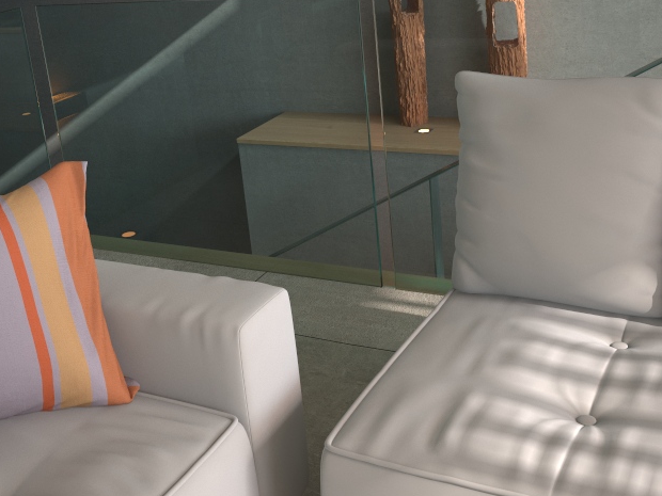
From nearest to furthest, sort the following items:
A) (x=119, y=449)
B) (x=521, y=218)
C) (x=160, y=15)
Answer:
(x=119, y=449), (x=521, y=218), (x=160, y=15)

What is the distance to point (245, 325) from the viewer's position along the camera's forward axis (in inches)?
69.9

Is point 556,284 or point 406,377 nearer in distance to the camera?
point 406,377

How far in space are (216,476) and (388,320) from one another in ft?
4.33

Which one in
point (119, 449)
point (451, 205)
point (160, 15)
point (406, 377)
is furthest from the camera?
point (160, 15)

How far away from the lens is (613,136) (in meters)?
1.96

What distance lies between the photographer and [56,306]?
1.78m

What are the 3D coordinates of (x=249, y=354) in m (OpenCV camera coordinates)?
(-0.15, 0.20, 1.79)

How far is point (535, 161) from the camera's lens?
2.02 metres

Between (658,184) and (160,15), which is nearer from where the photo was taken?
(658,184)

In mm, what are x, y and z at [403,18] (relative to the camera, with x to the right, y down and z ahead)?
(216, -683, 2780)

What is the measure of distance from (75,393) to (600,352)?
103 cm

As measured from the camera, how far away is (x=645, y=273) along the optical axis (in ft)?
6.55

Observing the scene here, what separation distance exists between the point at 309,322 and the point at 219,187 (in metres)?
0.65

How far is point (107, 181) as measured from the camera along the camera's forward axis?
3.58 m

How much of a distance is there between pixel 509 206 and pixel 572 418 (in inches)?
19.5

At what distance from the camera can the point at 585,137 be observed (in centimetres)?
198

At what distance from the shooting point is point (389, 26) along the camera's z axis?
281cm

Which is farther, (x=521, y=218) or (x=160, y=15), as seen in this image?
(x=160, y=15)

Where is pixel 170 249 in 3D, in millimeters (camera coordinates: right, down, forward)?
(-609, 4, 3559)

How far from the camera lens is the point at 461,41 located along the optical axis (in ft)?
8.95

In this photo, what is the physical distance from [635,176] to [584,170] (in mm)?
100

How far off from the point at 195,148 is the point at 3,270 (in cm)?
163
